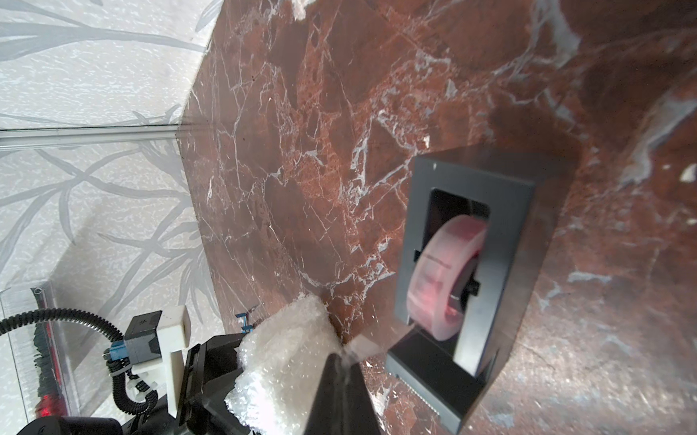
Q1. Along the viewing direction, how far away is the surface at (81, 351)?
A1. roughly 637 mm

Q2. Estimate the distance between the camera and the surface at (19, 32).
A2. roughly 345 mm

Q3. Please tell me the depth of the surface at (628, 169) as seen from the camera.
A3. roughly 107 mm

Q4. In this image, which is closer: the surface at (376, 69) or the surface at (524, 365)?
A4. the surface at (524, 365)

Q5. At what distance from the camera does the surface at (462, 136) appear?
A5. roughly 150 mm

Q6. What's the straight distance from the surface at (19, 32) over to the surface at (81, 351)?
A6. roughly 646 mm

